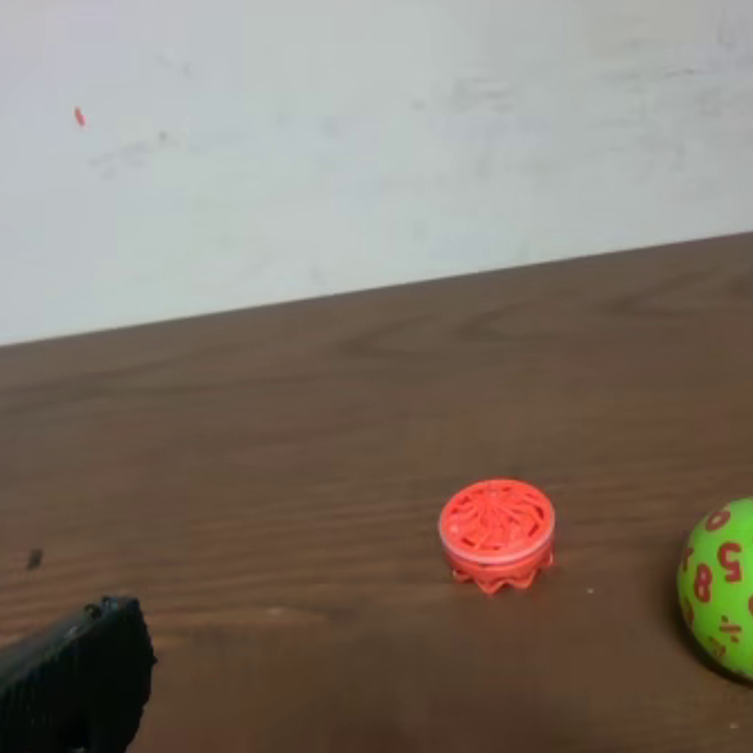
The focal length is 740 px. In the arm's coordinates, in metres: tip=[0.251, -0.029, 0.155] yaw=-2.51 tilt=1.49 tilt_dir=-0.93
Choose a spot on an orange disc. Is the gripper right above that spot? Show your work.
Orange disc: pixel (494, 521)
Where the gripper would land: below the picture
Offset right in the picture ≈ -0.008 m
Offset up in the picture ≈ 0.179 m
Picture right, in the arm's axes = (cos(yaw), sin(yaw)) = (cos(-2.51), sin(-2.51)) = (-0.807, -0.590)
Picture up, in the arm's axes = (-sin(yaw), cos(yaw)) = (0.590, -0.807)
Move = offset right × picture right + offset up × picture up = -0.008 × (-0.807, -0.590) + 0.179 × (0.590, -0.807) = (0.112, -0.140) m
Target = tip + move = (0.251, -0.029) + (0.112, -0.140) = (0.363, -0.169) m
Distance to move = √(0.112² + (-0.140)²) = 0.179 m
Lined up (within 0.02 m)? 0.179 ≥ 0.02, so no
